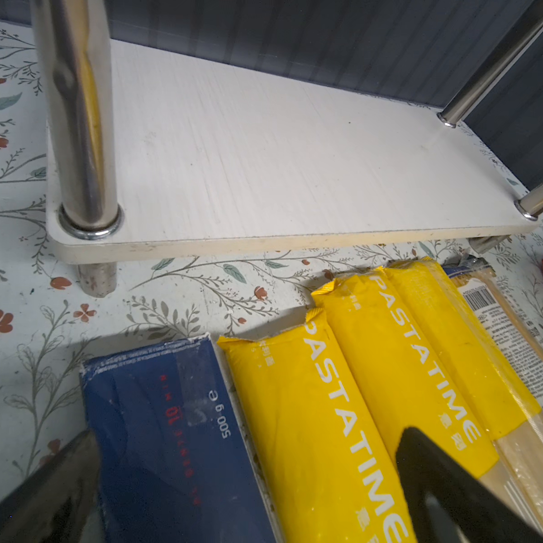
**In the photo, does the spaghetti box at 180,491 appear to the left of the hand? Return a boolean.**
true

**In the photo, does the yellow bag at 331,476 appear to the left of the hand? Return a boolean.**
false

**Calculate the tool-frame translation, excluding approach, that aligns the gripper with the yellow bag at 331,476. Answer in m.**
right by 0.048 m; down by 0.085 m

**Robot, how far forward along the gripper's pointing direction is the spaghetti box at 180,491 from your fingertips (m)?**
0.019 m

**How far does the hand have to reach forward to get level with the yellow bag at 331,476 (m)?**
0.043 m

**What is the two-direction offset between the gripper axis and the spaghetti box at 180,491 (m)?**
left by 0.029 m; down by 0.055 m

